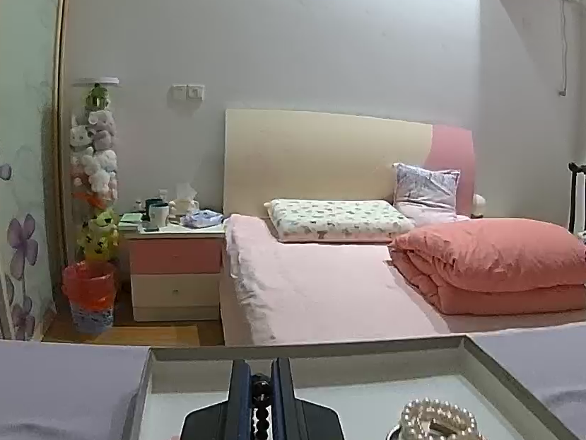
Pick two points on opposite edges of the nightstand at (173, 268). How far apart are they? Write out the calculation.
True size ≈ 46.9 cm
Endpoints: (173, 224), (174, 320)
Size in the image = sqrt((174 - 173)^2 + (320 - 224)^2) = 96 px
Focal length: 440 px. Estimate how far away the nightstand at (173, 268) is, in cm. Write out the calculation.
Depth = focal length * true size / size in the image = 440 * 46.9 / 96 = 215.0 cm
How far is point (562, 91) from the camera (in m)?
2.383
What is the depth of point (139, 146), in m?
2.145
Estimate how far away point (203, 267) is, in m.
2.023
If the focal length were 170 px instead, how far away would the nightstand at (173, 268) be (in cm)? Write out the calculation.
Depth = focal length * true size / size in the image = 170 * 46.9 / 96 = 83.1 cm
